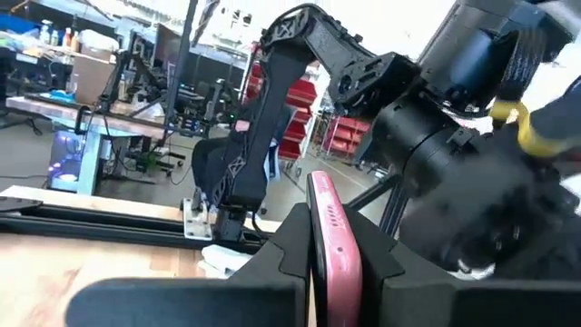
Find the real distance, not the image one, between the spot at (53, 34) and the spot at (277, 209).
Looks like 3.31 metres.
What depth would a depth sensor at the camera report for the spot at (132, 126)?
Somewhere near 1.81 metres.
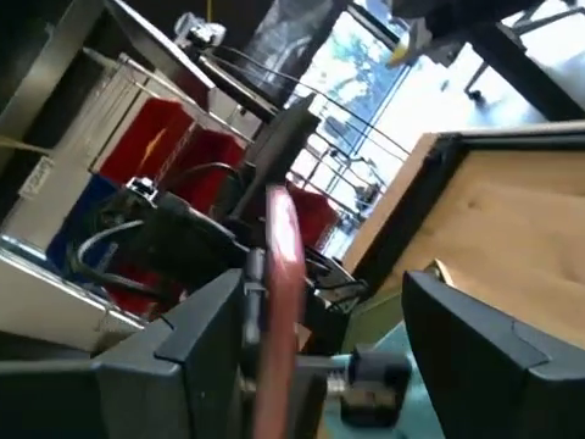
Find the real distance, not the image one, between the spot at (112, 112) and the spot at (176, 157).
Looks like 0.67 metres.
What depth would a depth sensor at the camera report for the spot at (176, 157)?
Somewhere near 2.37 metres.
